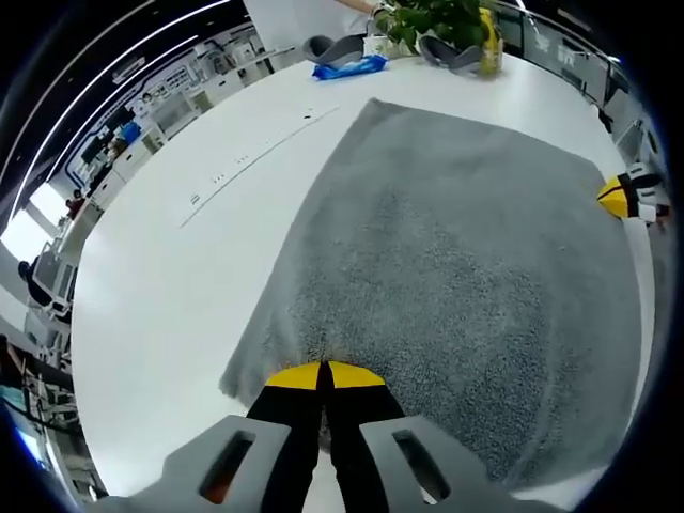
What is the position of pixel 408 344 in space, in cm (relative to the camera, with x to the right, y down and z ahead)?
(3.9, 4.4, 10.8)

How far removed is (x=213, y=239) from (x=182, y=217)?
0.096 m

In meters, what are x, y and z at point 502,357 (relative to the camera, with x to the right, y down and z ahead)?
(0.090, 0.052, 0.088)

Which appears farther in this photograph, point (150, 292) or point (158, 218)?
point (158, 218)

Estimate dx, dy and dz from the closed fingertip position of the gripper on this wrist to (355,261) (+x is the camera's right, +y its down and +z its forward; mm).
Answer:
(16, -50, 16)

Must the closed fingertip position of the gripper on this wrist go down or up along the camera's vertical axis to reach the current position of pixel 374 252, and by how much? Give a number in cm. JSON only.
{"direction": "up", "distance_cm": 5.5}

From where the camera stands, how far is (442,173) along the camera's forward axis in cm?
16.0

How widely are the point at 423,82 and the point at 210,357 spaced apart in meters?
0.518

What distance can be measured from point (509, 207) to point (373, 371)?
148 millimetres

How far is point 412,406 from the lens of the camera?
0.299 feet

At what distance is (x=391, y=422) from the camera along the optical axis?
0.190 feet

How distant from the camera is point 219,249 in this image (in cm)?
19.3

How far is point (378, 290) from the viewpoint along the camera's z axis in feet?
0.418

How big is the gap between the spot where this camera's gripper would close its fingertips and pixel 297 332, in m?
0.020

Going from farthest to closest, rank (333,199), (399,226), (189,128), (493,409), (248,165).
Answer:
(189,128) > (248,165) > (333,199) > (399,226) > (493,409)

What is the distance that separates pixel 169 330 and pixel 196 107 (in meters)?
2.532

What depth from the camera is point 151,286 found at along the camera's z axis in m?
0.198

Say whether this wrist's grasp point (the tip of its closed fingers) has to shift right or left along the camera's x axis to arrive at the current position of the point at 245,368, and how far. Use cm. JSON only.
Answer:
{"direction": "left", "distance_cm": 5.3}

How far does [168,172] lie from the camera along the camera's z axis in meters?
0.364

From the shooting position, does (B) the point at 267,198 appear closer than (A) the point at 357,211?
No

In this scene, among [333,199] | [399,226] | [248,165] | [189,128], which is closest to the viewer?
[399,226]

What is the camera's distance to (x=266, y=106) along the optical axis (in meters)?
0.386

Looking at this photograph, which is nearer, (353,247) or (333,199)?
(353,247)

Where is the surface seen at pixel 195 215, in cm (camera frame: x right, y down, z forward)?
(-17.0, -5.5, 23.6)

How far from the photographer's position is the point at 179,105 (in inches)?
58.00

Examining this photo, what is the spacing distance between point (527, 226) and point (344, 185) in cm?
14.9

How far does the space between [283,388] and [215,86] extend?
8.714ft
